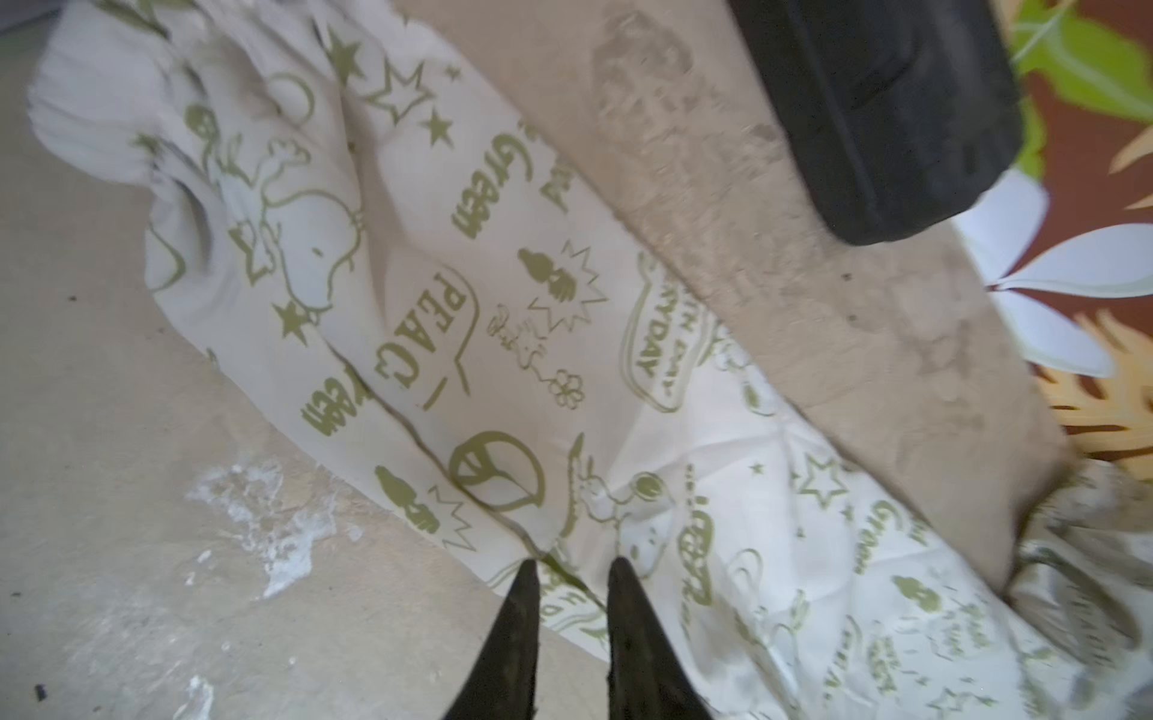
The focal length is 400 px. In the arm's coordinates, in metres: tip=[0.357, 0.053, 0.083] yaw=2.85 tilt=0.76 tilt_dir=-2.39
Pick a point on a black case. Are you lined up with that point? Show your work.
Black case: pixel (886, 78)
Spot straight below the gripper: (525, 545)
Gap right in the image ≈ 0.171 m
Gap up in the image ≈ 0.191 m
Image right, in the arm's axes = (cos(yaw), sin(yaw)) = (cos(2.85), sin(2.85)) = (-0.958, 0.287)
Image up, in the arm's axes = (-sin(yaw), cos(yaw)) = (-0.287, -0.958)
Move = gap right · image right + gap up · image up = 0.171 · (-0.958, 0.287) + 0.191 · (-0.287, -0.958) = (-0.219, -0.134) m
Target = tip + move = (0.357, 0.053) + (-0.219, -0.134) = (0.138, -0.081) m
Distance to move = √((-0.219)² + (-0.134)²) = 0.257 m
Lined up (within 0.02 m)? 0.257 ≥ 0.02, so no
